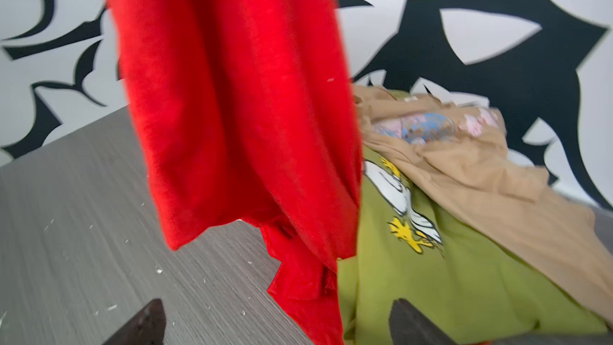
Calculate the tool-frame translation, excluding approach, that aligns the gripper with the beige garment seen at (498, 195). right by 25.0 centimeters; down by 5.5 centimeters
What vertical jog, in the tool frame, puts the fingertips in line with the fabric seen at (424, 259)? down by 6.8 centimeters
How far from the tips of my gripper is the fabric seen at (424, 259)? 17.0 centimeters
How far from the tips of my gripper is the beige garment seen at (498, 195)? 30.5 centimeters
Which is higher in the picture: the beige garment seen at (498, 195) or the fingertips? the beige garment seen at (498, 195)
